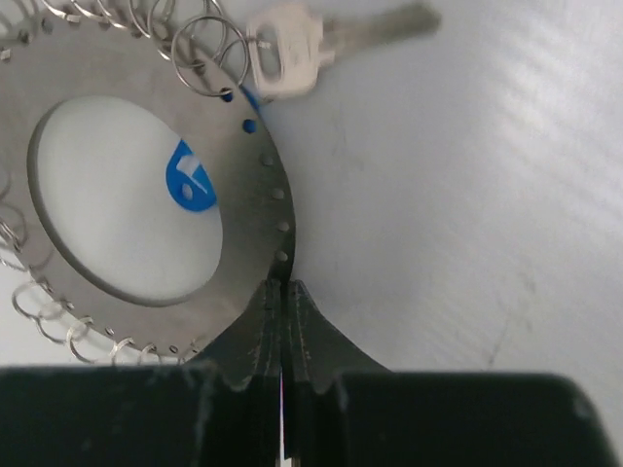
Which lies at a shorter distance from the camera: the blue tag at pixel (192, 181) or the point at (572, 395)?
the point at (572, 395)
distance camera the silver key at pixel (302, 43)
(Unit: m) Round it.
approximately 0.13 meters
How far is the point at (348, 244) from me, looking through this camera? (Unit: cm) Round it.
approximately 15 centimeters
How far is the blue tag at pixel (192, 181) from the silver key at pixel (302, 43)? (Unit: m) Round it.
approximately 0.06 meters
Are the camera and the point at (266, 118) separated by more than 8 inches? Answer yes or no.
no
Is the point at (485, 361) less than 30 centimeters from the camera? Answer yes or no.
yes
